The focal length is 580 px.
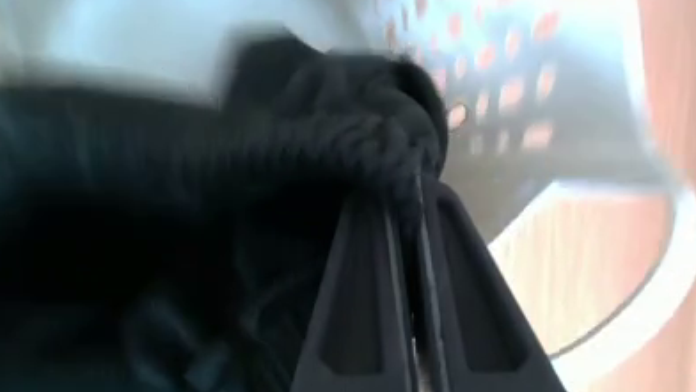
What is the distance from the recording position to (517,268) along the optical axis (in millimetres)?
611

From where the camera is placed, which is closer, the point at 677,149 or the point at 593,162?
the point at 593,162

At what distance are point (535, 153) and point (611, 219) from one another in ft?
1.258

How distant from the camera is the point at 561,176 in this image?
29.2 cm

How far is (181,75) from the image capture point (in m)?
0.551

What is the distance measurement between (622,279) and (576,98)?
1.333 feet

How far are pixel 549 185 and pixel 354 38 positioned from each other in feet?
1.050

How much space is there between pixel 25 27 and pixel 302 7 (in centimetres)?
24.0

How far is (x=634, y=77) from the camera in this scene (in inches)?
10.96

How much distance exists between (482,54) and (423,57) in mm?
83

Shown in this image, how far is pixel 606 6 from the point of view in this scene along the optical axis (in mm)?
302

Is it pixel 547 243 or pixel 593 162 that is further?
pixel 547 243

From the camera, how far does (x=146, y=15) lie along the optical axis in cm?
55.0

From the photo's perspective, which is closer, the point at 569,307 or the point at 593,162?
the point at 593,162

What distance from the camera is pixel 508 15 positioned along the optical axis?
14.91 inches

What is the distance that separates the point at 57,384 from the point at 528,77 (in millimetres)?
302

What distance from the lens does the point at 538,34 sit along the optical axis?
35.4cm

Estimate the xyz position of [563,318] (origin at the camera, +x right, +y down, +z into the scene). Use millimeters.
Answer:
(236, 134, 624)

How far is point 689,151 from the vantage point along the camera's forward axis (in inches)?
27.20

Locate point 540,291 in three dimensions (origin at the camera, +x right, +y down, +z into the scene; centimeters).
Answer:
(21.0, 10.4, 62.2)

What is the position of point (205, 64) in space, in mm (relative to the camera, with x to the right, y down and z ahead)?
(-133, -123, 550)
